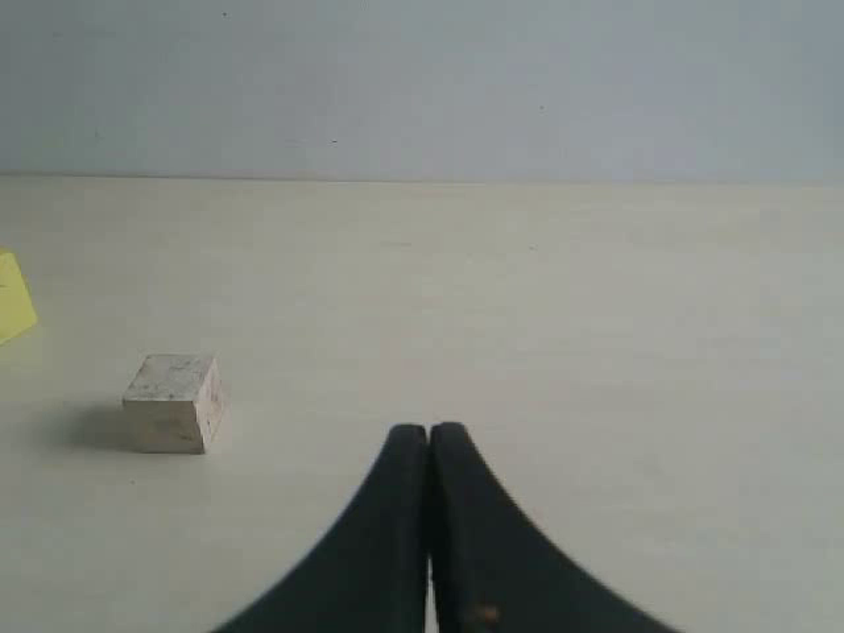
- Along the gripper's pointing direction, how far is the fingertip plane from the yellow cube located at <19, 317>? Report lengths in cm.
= 32.2
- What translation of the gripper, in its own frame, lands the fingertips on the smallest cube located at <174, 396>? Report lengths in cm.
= 12.8 to the left / 9.8 down / 20.4 forward
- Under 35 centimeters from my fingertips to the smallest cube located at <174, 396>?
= yes
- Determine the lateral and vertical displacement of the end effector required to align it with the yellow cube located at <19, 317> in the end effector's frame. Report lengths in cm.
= 27.5 to the left / 10.2 down
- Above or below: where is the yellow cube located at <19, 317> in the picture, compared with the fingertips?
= above
